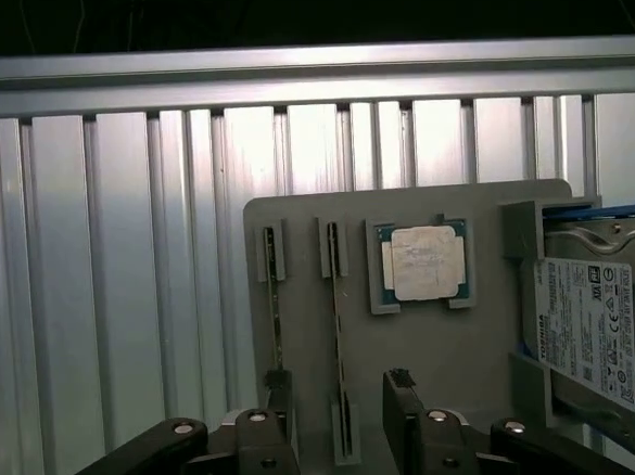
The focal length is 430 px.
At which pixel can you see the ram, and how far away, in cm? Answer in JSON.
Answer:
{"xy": [339, 309], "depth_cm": 26.2}

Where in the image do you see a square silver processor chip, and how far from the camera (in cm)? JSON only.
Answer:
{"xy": [422, 264], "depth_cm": 25.2}

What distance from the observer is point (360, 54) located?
27.1cm

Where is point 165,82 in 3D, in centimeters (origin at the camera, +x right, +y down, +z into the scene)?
(-9.5, -9.7, 26.9)

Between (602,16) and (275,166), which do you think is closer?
(275,166)

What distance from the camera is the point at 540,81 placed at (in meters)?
0.277

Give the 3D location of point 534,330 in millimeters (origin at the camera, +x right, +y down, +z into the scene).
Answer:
(126, 54, 246)

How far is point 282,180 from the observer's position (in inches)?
10.75

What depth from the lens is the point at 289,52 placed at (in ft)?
0.885

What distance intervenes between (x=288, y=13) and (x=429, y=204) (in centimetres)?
97.1

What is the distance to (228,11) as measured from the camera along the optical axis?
1.067 metres

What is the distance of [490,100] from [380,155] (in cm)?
8.0

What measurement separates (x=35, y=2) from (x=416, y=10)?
965 millimetres

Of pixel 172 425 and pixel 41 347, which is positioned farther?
pixel 41 347

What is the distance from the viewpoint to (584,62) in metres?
0.276

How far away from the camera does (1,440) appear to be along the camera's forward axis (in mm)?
264

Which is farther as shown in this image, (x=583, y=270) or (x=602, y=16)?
(x=602, y=16)

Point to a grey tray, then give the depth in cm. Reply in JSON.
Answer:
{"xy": [447, 352], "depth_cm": 26.5}

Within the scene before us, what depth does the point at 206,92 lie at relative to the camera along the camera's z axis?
0.883 feet

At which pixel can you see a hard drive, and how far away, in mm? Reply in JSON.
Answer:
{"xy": [594, 331], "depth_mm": 195}

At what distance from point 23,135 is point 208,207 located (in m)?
0.127
